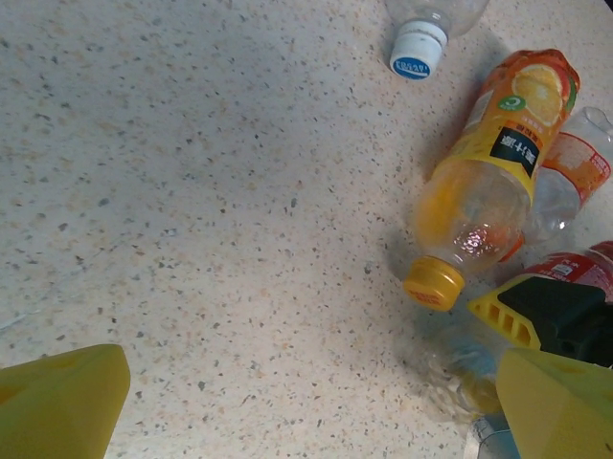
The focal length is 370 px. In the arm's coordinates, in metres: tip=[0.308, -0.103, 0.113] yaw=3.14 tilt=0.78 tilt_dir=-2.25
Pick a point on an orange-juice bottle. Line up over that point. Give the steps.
Orange-juice bottle: at (475, 201)
Where the gripper would land: (201, 319)
Offset right in the picture ≈ 0.139 m
Offset up in the picture ≈ 0.062 m
Picture right, in the arm's axes = (cos(yaw), sin(yaw)) = (cos(3.14), sin(3.14)) = (-1.000, 0.002)
Picture up, in the arm's axes = (-sin(yaw), cos(yaw)) = (-0.002, -1.000)
Move = offset right * picture right + offset up * picture up = 0.139 * (-1.000, 0.002) + 0.062 * (-0.002, -1.000) = (-0.139, -0.062) m
Target = tip + move = (0.308, -0.103) + (-0.139, -0.062) = (0.169, -0.165) m
Length of the move = sqrt((-0.139)^2 + (-0.062)^2) = 0.152 m
Already lined up (within 0.02 m)? 0.152 >= 0.02, so no
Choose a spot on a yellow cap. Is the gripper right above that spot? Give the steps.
Yellow cap: at (433, 282)
Where the gripper would land: (201, 319)
Offset right in the picture ≈ 0.113 m
Offset up in the picture ≈ 0.017 m
Picture right, in the arm's axes = (cos(yaw), sin(yaw)) = (cos(3.14), sin(3.14)) = (-1.000, 0.002)
Picture up, in the arm's axes = (-sin(yaw), cos(yaw)) = (-0.002, -1.000)
Move = offset right * picture right + offset up * picture up = 0.113 * (-1.000, 0.002) + 0.017 * (-0.002, -1.000) = (-0.113, -0.017) m
Target = tip + move = (0.308, -0.103) + (-0.113, -0.017) = (0.195, -0.120) m
Length of the move = sqrt((-0.113)^2 + (-0.017)^2) = 0.114 m
Lined up (within 0.02 m)? 0.114 >= 0.02, so no
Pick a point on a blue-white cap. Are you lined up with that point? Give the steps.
Blue-white cap: at (420, 43)
Where the gripper would land: (201, 319)
Offset right in the picture ≈ 0.118 m
Offset up in the picture ≈ 0.161 m
Picture right, in the arm's axes = (cos(yaw), sin(yaw)) = (cos(3.14), sin(3.14)) = (-1.000, 0.002)
Picture up, in the arm's axes = (-sin(yaw), cos(yaw)) = (-0.002, -1.000)
Move = offset right * picture right + offset up * picture up = 0.118 * (-1.000, 0.002) + 0.161 * (-0.002, -1.000) = (-0.118, -0.161) m
Target = tip + move = (0.308, -0.103) + (-0.118, -0.161) = (0.190, -0.264) m
Length of the move = sqrt((-0.118)^2 + (-0.161)^2) = 0.200 m
Lined up (within 0.02 m)? 0.200 >= 0.02, so no
